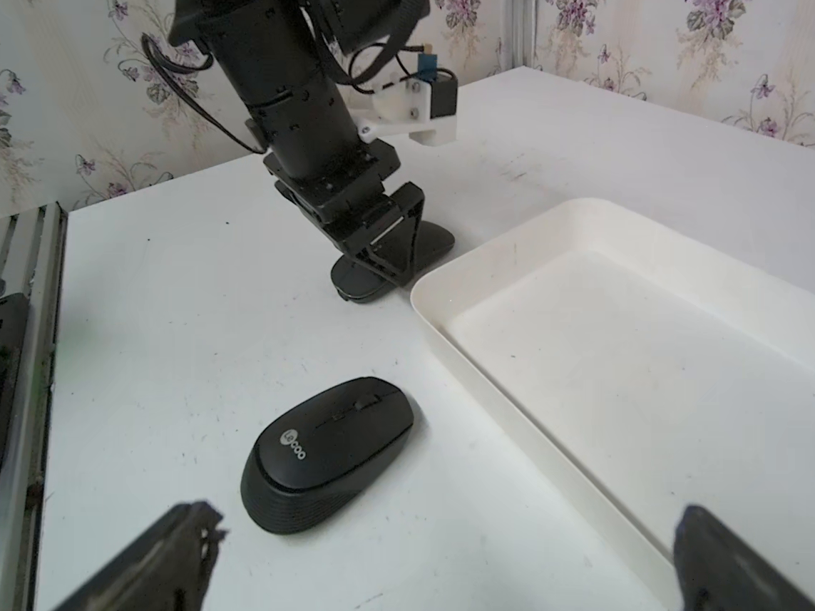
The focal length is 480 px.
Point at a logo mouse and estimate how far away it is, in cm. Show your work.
Pixel: (331, 454)
Opposite edges: (292, 408), (359, 494)
Span in the image = sqrt((359 - 292)**2 + (494 - 408)**2) = 109 px
True span ~ 5.9 cm
Depth = focal length * true span / span in the image = 480 * 5.9 / 109 = 26.0 cm
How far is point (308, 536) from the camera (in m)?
0.24
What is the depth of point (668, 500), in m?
0.24
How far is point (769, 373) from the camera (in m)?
0.29
